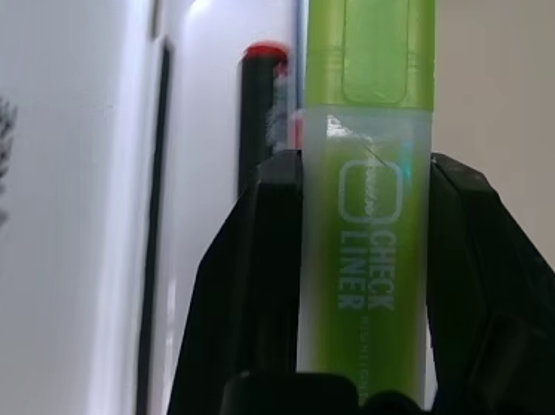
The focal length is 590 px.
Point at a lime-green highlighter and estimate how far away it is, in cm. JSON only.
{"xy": [364, 150], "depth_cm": 10.5}
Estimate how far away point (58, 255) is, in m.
0.163
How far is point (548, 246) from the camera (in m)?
0.175
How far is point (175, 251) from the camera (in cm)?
18.9
